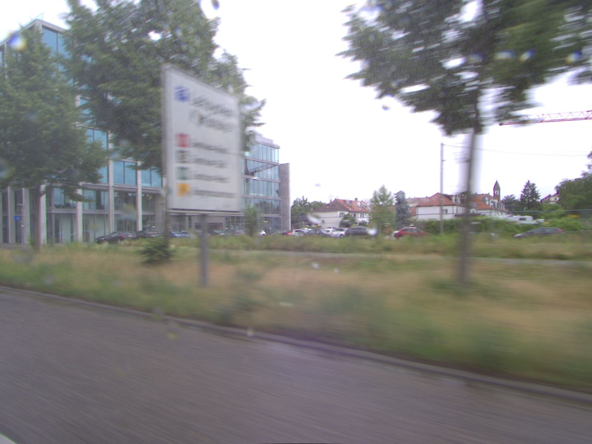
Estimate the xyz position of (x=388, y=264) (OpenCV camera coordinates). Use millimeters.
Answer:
(3012, 1343, 11782)

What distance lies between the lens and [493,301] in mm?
7092

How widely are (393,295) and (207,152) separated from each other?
530cm

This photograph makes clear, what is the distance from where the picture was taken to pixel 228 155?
9209 millimetres

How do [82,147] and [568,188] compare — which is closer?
[82,147]

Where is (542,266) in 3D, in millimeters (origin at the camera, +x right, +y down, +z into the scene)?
(7347, 1294, 10725)

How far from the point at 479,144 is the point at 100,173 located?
61.3 feet

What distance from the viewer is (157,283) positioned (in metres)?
8.33

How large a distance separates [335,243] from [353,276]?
995 centimetres

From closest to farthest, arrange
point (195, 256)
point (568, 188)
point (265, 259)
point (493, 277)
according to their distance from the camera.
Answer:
point (493, 277) < point (265, 259) < point (195, 256) < point (568, 188)

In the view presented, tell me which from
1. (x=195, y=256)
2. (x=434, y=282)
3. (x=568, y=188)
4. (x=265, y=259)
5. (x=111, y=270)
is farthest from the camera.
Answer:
(x=568, y=188)

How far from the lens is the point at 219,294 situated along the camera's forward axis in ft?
24.6

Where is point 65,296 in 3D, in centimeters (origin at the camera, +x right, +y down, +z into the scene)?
(-526, 163, 833)

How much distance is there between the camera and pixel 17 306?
7.56m

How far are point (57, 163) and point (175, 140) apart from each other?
1302 centimetres

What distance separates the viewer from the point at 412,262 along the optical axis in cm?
1277

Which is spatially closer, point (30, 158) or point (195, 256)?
point (195, 256)

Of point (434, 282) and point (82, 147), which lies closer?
point (434, 282)

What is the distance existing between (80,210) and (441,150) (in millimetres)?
42150

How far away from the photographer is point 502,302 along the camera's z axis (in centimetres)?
703

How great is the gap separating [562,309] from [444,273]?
3.22m

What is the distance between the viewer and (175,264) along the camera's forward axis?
12756 millimetres

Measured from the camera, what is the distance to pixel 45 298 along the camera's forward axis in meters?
8.60
